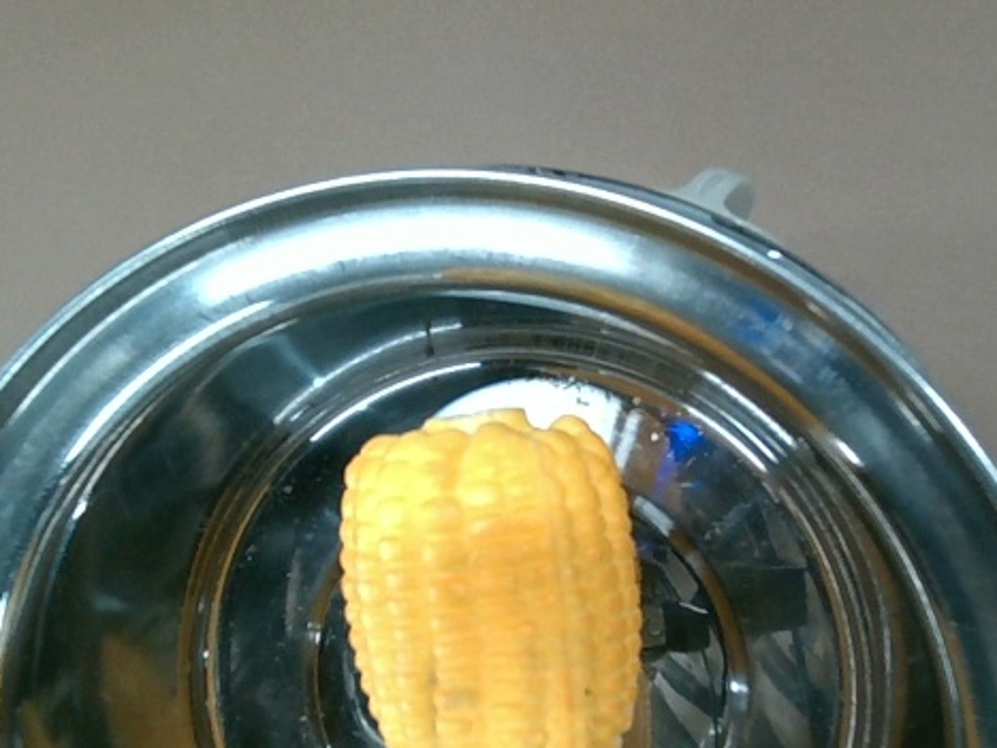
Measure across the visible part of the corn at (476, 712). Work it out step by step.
Physical size ≈ 4.0 cm
Edges: (381, 726), (635, 690)
Size in the image = sqrt((635 - 381)^2 + (726 - 690)^2) = 257 px
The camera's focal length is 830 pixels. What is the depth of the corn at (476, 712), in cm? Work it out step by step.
Depth = focal length * physical size / size in the image = 830 * 4.0 / 257 = 12.9 cm
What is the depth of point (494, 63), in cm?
28.3
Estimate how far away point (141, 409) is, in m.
0.175
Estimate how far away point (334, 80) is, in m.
0.291
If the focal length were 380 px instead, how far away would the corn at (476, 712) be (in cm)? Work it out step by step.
Depth = focal length * physical size / size in the image = 380 * 4.0 / 257 = 5.9 cm
